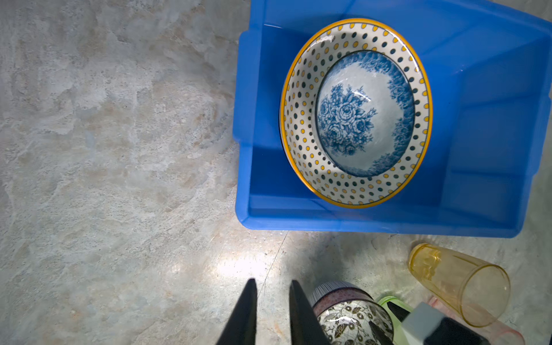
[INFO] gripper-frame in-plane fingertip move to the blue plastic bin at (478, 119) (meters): right by 0.313 / up by 0.030
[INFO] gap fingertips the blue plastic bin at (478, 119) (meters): 0.390
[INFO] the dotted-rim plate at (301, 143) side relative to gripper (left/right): right
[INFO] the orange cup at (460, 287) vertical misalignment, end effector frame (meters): down by 0.146
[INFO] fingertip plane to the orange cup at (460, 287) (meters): 0.103
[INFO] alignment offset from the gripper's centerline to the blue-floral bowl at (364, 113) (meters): right by 0.118 / up by 0.046
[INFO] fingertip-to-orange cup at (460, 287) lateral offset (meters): right by 0.249
